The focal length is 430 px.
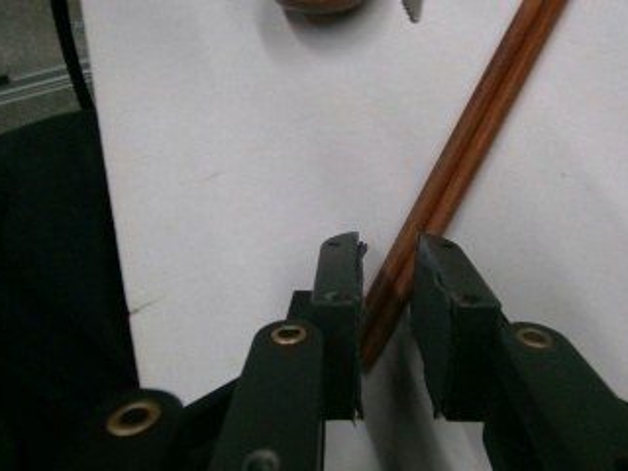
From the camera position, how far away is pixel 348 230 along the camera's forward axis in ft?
0.406

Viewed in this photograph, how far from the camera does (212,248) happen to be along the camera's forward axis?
0.126 metres

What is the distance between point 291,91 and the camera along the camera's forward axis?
15.0 centimetres

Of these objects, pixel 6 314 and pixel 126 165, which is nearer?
pixel 126 165

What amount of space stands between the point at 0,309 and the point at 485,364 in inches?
8.95

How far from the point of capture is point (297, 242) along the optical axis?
12.4 cm

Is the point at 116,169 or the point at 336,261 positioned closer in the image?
the point at 336,261

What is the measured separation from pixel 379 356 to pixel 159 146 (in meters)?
0.100

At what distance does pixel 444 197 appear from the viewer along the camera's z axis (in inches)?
4.56

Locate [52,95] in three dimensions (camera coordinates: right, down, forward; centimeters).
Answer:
(-74.2, -39.9, 125.4)

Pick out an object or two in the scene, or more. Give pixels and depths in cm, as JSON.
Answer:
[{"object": "wooden chopsticks", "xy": [462, 163], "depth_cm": 12.6}]

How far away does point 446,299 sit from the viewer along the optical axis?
7.2cm

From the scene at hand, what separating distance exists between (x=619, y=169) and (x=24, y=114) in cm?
146.2

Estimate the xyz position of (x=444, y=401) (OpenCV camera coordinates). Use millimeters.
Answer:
(22, 28, 71)

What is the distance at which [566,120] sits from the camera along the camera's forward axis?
133 millimetres

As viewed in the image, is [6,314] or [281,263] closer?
[281,263]

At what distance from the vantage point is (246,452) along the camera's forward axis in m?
0.047

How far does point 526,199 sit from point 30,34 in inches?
66.67
